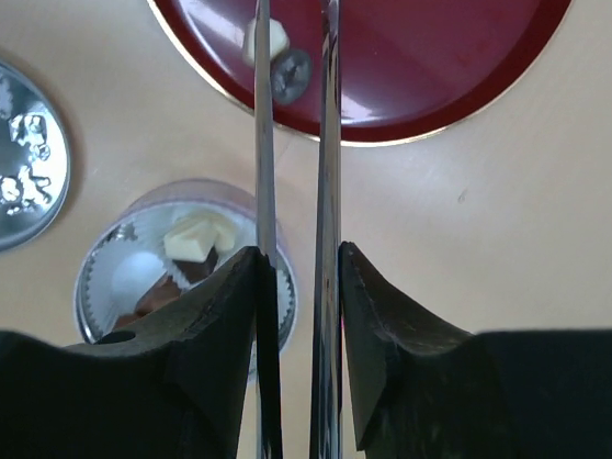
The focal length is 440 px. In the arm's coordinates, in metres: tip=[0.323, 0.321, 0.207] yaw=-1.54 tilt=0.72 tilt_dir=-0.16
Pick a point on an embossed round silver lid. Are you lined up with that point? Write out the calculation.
Embossed round silver lid: pixel (13, 140)
Going straight down, the gripper lands at: (269, 187)
Offset right in the picture ≈ -0.167 m
Offset up in the picture ≈ 0.038 m
Picture right, in the arm's axes = (cos(yaw), sin(yaw)) = (cos(-1.54), sin(-1.54)) = (0.031, -1.000)
Picture up, in the arm's axes = (-sin(yaw), cos(yaw)) = (1.000, 0.031)
Move = offset right × picture right + offset up × picture up = -0.167 × (0.031, -1.000) + 0.038 × (1.000, 0.031) = (0.033, 0.168) m
New position = tip + move = (0.323, 0.321) + (0.033, 0.168) = (0.356, 0.489) m
Length of the move = √(0.033² + 0.168²) = 0.171 m
Lined up (within 0.02 m)? 0.171 ≥ 0.02, so no
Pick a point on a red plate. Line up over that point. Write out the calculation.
Red plate: pixel (450, 13)
Going straight down, the gripper lands at: (269, 187)
Offset right in the picture ≈ 0.130 m
Offset up in the picture ≈ 0.121 m
Picture right, in the arm's axes = (cos(yaw), sin(yaw)) = (cos(-1.54), sin(-1.54)) = (0.031, -1.000)
Picture up, in the arm's axes = (-sin(yaw), cos(yaw)) = (1.000, 0.031)
Move = offset right × picture right + offset up × picture up = 0.130 × (0.031, -1.000) + 0.121 × (1.000, 0.031) = (0.125, -0.126) m
New position = tip + move = (0.323, 0.321) + (0.125, -0.126) = (0.448, 0.195) m
Length of the move = √(0.125² + (-0.126)²) = 0.177 m
Lined up to begin with (within 0.02 m)? 0.177 ≥ 0.02, so no
